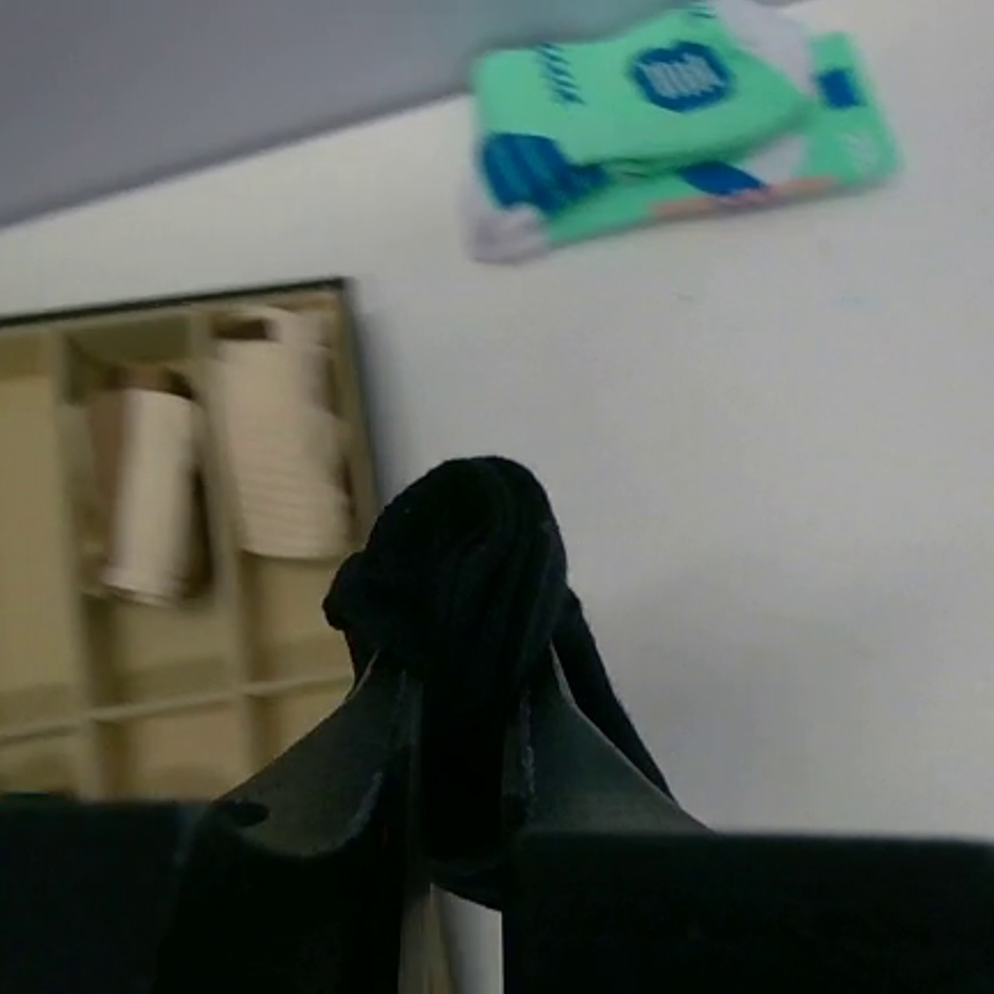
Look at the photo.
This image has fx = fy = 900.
Q: From this vantage point, how far off is the sock at (709, 79)? Use cm. Tell me briefly.
A: I'd estimate 44.4 cm.
Q: Length of the sock at (709, 79)? Use cm. Tell me briefly.
A: Roughly 17.0 cm at its longest.
